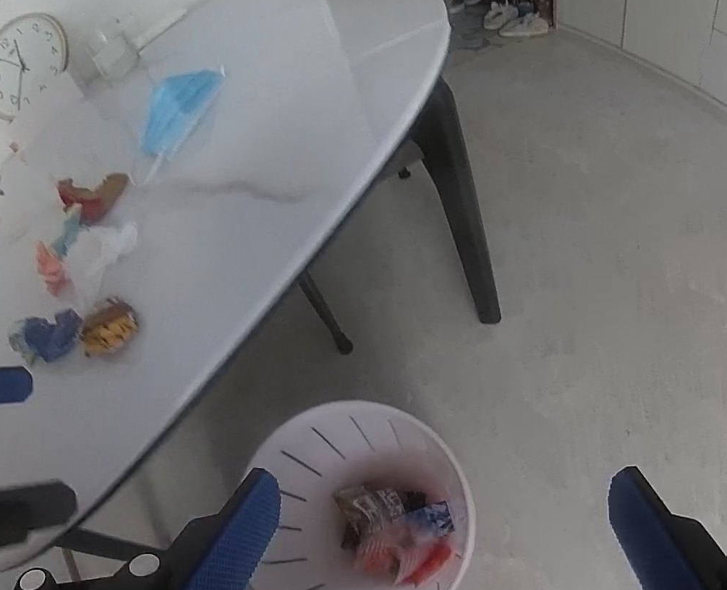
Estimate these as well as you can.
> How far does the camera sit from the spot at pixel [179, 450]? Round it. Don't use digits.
One hundred eight centimetres.
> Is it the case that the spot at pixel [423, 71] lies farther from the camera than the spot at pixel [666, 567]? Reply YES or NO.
YES.
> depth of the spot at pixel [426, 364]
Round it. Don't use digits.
One hundred one centimetres.
